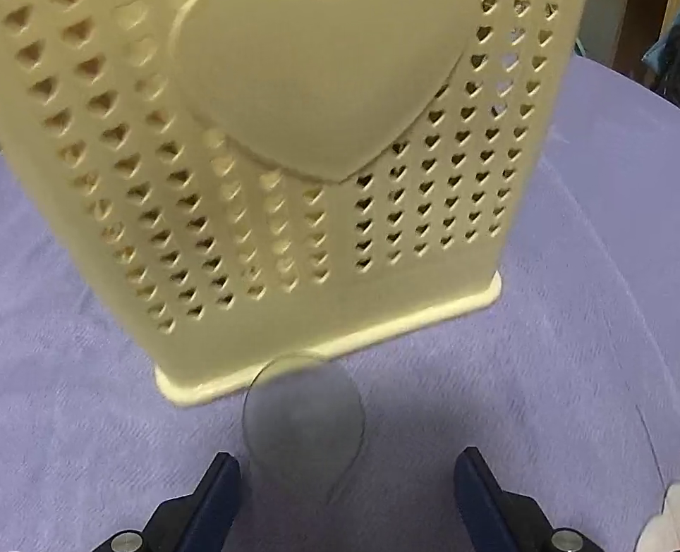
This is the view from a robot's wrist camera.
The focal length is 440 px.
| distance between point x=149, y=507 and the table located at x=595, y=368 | 6 in |
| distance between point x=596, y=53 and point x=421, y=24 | 46 in |
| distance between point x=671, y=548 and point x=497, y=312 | 4 in |
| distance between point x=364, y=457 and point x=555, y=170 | 8 in |
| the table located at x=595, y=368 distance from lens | 5 in |
